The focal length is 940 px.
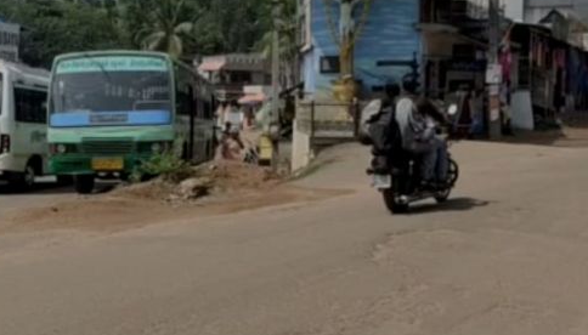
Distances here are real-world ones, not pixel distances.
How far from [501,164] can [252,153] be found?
1202cm

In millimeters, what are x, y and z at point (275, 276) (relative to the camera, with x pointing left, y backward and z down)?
(149, -7489, 857)

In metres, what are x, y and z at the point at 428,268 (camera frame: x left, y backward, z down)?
(-1.11, -7.84, 0.83)

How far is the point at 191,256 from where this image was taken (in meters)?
8.34

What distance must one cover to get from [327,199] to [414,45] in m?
14.3

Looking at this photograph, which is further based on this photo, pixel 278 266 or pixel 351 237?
pixel 351 237

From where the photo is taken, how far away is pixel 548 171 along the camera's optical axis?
1654 centimetres

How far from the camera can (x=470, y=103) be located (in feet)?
88.3

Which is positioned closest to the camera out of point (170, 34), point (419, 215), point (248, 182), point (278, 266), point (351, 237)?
point (278, 266)

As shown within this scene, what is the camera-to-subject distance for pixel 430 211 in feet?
37.0

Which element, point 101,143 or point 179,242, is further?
point 101,143

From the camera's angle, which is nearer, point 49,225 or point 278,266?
point 278,266

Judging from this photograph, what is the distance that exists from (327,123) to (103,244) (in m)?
13.9

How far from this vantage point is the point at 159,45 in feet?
216

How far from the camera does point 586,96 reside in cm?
5042

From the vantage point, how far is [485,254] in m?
8.52

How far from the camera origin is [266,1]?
201 ft

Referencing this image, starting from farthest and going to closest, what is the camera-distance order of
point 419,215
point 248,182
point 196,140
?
1. point 196,140
2. point 248,182
3. point 419,215

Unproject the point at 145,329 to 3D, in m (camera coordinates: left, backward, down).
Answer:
(0.92, -5.85, 1.00)

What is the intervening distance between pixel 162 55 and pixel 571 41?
115ft

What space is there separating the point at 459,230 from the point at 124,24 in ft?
223

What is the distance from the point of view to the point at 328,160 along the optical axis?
20249 mm

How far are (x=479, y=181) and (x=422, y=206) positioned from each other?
3654mm
